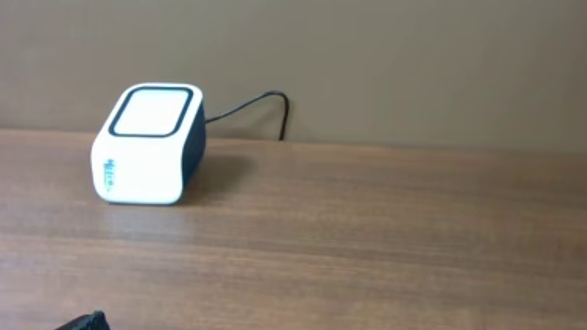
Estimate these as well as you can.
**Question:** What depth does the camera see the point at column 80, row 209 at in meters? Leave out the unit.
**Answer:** 0.512

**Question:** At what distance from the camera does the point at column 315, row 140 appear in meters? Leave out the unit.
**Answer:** 0.643

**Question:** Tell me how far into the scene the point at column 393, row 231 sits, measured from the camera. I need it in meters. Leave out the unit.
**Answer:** 0.453

